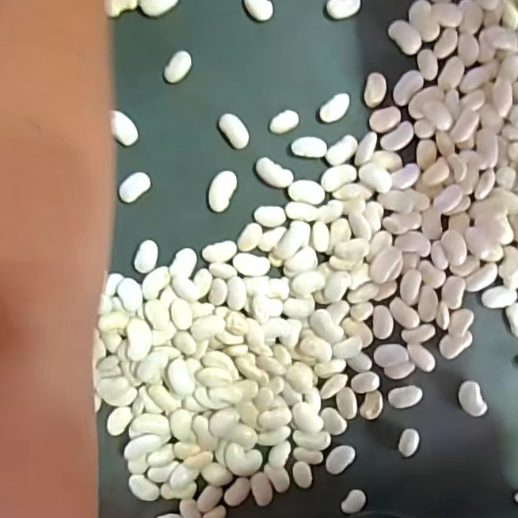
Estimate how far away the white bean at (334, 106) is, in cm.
32.7
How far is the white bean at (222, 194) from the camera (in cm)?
32.7
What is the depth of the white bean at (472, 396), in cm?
34.8
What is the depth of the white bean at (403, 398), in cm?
34.5
